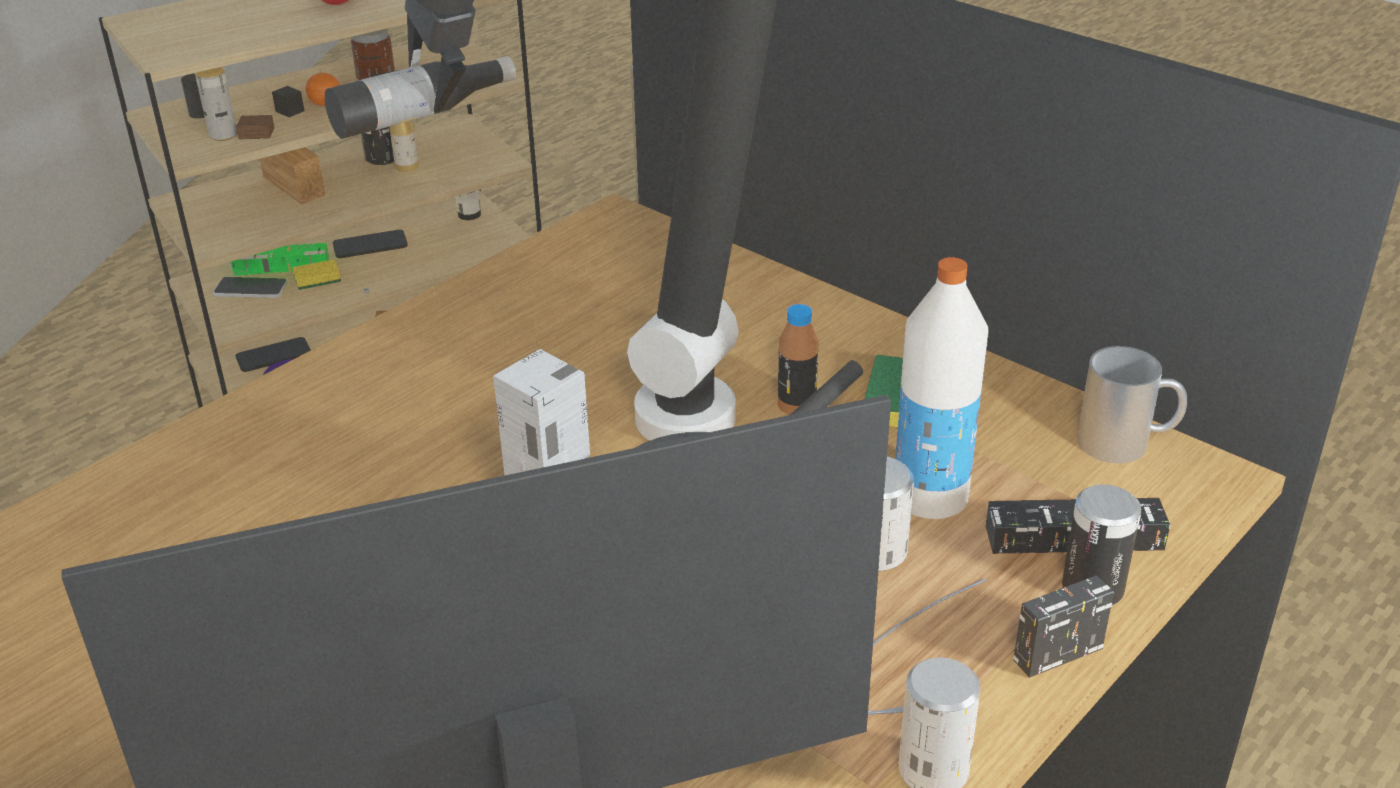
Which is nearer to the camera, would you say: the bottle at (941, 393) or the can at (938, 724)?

can

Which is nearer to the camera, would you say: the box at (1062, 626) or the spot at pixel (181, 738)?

spot at pixel (181, 738)

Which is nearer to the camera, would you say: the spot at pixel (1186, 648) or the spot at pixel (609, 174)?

spot at pixel (1186, 648)

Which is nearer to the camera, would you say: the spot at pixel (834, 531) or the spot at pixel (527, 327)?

spot at pixel (834, 531)

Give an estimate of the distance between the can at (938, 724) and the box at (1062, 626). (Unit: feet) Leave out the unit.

0.7

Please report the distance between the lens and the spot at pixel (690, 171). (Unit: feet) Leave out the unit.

5.3

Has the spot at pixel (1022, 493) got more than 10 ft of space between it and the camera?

no

